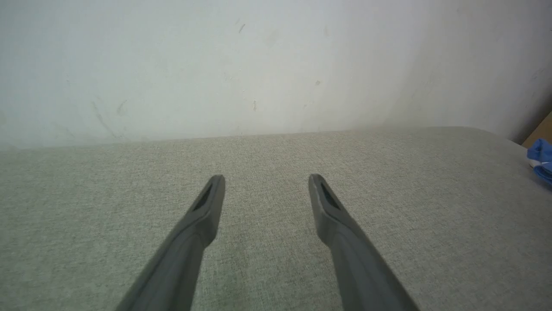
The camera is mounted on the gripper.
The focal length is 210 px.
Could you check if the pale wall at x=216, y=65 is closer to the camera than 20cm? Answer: nope
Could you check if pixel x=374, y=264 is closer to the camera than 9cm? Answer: yep
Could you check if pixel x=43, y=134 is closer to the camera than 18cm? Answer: nope
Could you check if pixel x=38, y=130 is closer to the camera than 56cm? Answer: yep
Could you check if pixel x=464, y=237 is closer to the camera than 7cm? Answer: nope
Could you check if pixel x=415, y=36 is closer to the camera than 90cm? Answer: yep
